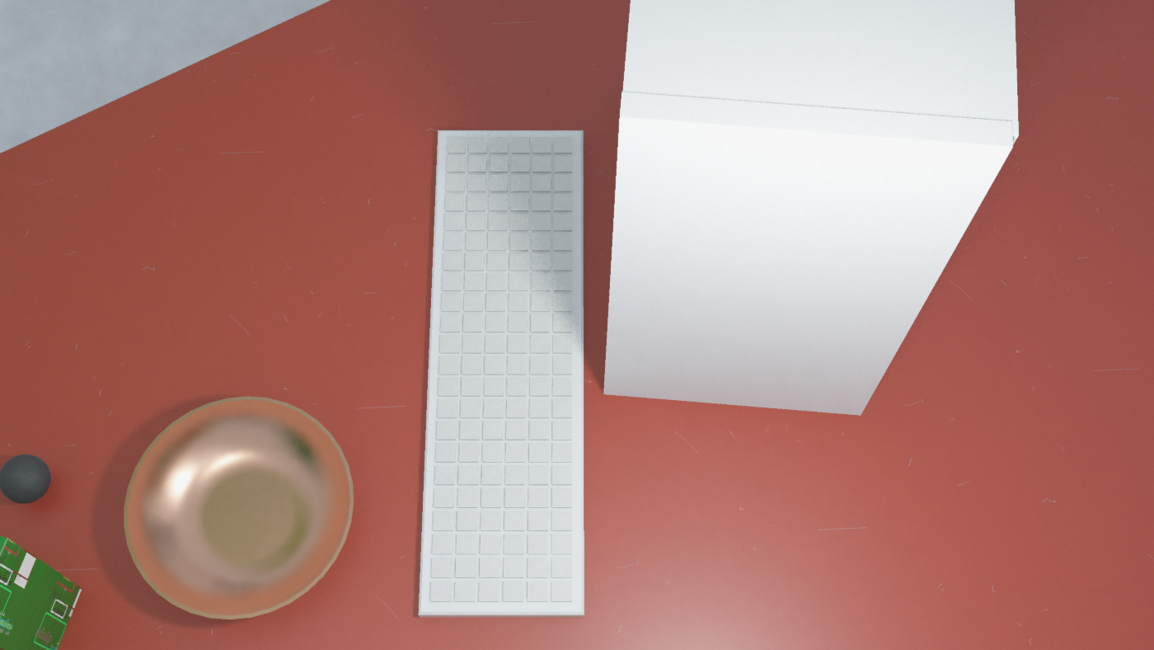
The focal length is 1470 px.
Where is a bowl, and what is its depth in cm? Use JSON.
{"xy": [238, 507], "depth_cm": 119.6}
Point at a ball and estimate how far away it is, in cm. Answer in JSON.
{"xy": [25, 478], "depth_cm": 116.9}
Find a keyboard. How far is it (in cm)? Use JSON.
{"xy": [505, 379], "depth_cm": 122.8}
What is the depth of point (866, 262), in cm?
95.7
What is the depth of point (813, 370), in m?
1.145
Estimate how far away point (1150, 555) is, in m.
1.187
